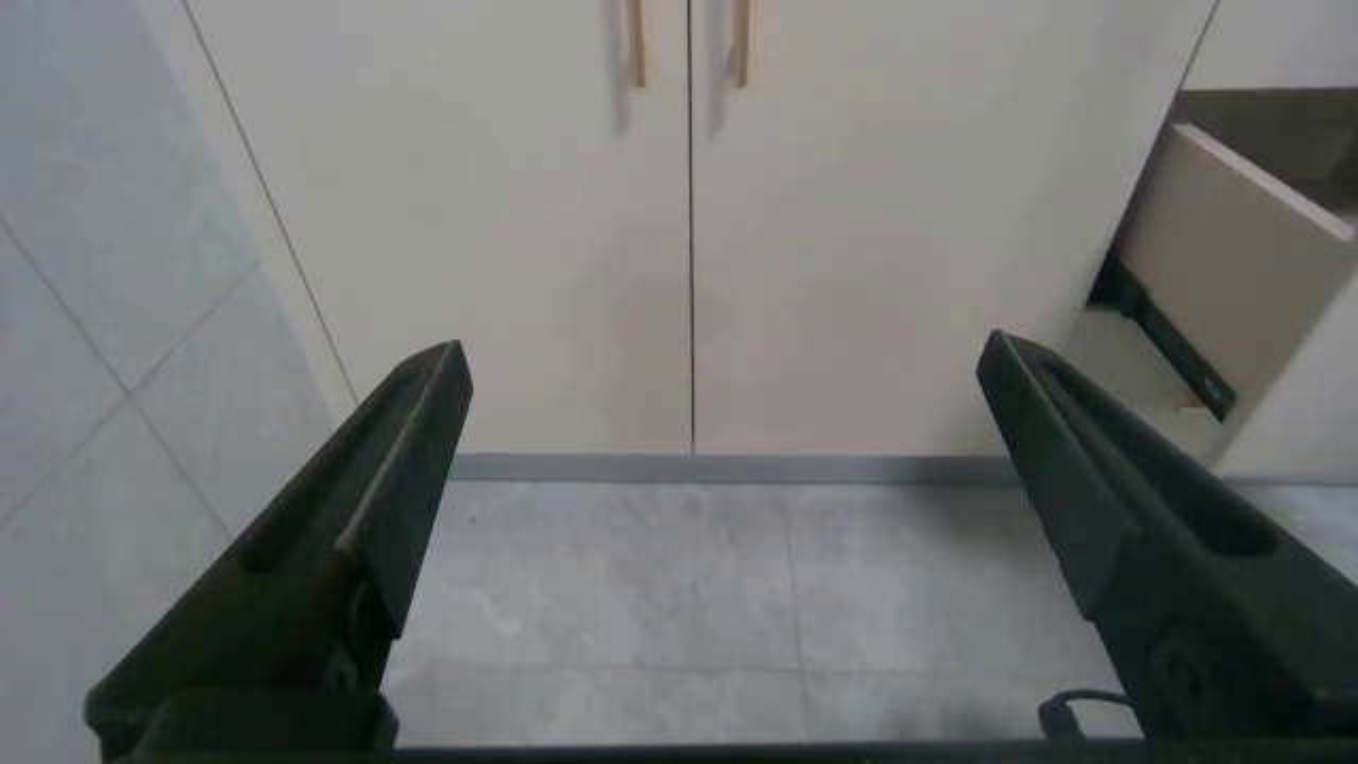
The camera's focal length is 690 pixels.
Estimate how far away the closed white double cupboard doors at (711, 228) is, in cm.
67.7
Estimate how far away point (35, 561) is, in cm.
44.5
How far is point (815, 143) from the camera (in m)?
0.612
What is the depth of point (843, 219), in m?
0.663
